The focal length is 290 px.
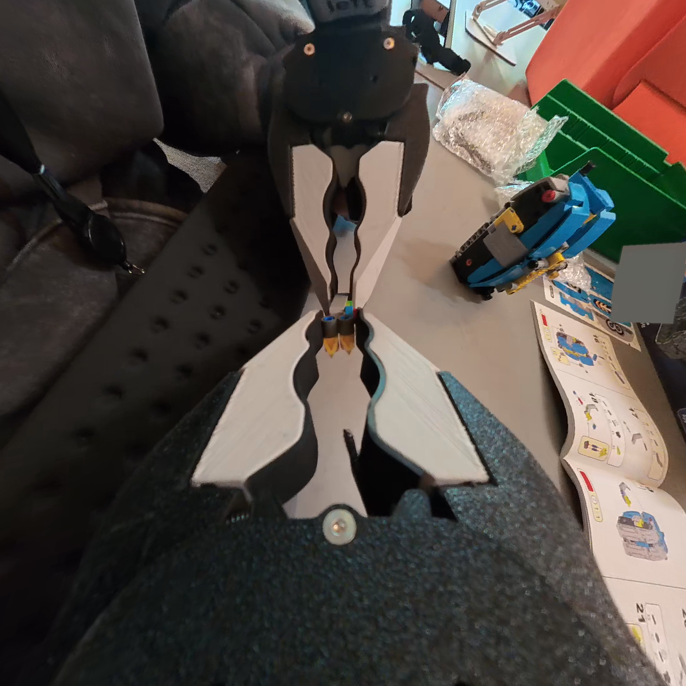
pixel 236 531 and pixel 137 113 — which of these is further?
pixel 137 113

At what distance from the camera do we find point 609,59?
1.511 feet

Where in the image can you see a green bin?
[612,155]

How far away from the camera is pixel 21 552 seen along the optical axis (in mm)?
111

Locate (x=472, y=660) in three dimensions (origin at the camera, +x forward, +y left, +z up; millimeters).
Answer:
(38, -17, -42)

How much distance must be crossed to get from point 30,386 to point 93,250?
8.9 centimetres

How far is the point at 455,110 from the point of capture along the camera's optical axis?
1.407 ft

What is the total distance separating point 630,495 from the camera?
25.3cm

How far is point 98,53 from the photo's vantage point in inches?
6.67

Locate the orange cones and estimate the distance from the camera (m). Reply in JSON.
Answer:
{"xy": [333, 345], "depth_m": 0.131}

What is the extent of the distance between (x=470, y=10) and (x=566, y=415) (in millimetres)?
1216

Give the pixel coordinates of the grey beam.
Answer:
(341,300)

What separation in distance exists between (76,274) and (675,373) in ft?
2.06

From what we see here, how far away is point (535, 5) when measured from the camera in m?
1.68

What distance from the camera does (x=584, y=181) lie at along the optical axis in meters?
0.23

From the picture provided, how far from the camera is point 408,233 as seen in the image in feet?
1.04

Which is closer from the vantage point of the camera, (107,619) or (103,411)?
(107,619)

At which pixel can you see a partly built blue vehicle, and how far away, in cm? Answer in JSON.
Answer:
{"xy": [534, 241], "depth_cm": 24.2}

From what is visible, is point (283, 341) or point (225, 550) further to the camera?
point (283, 341)

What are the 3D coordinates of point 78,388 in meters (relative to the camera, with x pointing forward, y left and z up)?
(0.139, 0.128, -0.022)

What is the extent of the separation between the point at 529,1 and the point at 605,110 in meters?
2.16
